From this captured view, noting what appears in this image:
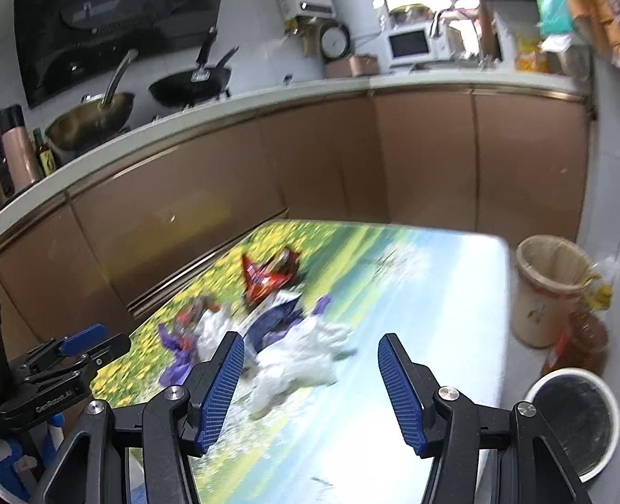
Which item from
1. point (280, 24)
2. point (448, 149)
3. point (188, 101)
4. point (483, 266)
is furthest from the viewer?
point (280, 24)

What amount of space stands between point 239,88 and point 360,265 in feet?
4.01

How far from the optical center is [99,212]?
513mm

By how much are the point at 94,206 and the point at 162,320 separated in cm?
31.6

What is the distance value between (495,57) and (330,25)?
38.02 inches

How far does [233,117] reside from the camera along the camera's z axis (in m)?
0.70

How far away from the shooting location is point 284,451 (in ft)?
0.77

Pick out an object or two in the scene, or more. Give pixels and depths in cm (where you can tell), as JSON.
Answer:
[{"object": "white bin", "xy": [572, 420]}, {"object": "table", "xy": [464, 302], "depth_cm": 34.9}]

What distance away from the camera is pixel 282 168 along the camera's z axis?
0.86 meters

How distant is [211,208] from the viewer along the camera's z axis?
28.62 inches

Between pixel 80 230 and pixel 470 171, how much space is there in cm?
128.0

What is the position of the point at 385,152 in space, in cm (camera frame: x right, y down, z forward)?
(34.2, -45.9, 120.4)

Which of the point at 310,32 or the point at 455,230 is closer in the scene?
the point at 455,230

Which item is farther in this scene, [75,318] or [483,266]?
[75,318]

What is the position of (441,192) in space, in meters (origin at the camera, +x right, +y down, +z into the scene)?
(0.564, -0.259, 1.101)

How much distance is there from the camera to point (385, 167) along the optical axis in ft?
4.08

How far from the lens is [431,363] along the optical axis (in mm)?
285

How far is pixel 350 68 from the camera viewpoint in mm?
1312
